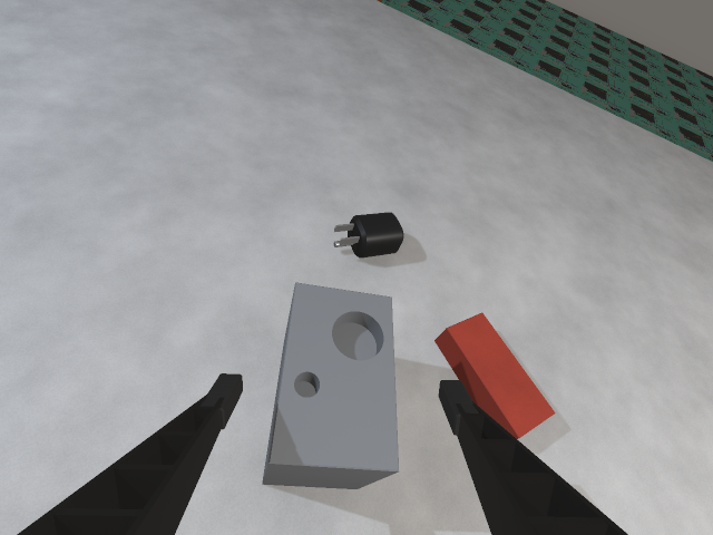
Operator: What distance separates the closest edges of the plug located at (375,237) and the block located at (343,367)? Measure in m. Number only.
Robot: 0.07
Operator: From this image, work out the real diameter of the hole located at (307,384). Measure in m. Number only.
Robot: 0.01
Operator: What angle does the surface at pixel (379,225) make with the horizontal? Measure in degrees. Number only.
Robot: 2
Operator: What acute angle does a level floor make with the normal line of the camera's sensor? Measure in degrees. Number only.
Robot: 51
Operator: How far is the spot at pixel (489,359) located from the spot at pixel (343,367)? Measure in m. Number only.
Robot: 0.12
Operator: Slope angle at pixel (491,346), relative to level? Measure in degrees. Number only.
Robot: 0
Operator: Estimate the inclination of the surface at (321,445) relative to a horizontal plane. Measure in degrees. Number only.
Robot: 0
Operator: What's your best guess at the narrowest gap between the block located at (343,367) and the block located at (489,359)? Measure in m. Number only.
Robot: 0.06
